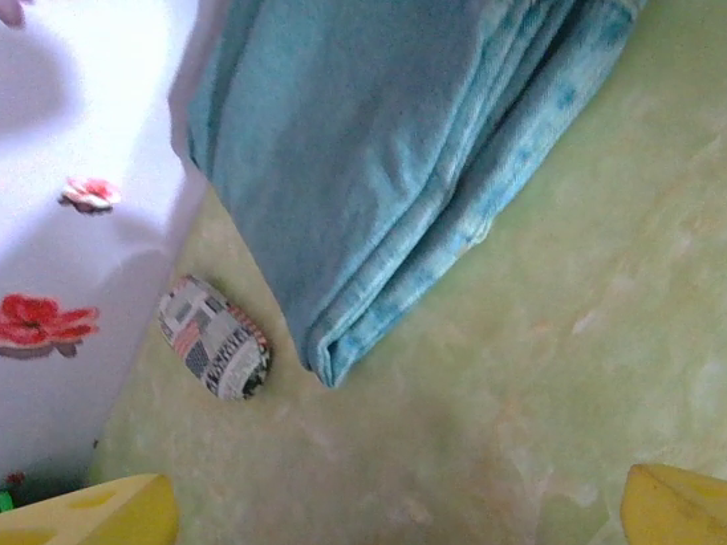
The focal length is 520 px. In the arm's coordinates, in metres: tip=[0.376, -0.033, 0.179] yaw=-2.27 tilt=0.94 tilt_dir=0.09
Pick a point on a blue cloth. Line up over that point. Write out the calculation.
Blue cloth: at (373, 112)
Where the gripper would land: (683, 425)
Error right in the image ≈ -0.126 m
Error up in the image ≈ 0.171 m
Image right, in the arm's axes = (cos(yaw), sin(yaw)) = (cos(-2.27), sin(-2.27)) = (-0.644, -0.765)
Image up, in the arm's axes = (-sin(yaw), cos(yaw)) = (0.765, -0.644)
Move = error right × image right + error up × image up = -0.126 × (-0.644, -0.765) + 0.171 × (0.765, -0.644) = (0.212, -0.014) m
Goal = tip + move = (0.376, -0.033) + (0.212, -0.014) = (0.588, -0.047) m
Distance to move = √(0.212² + (-0.014)²) = 0.212 m
Lined up before the move (within 0.02 m)? 0.212 ≥ 0.02, so no
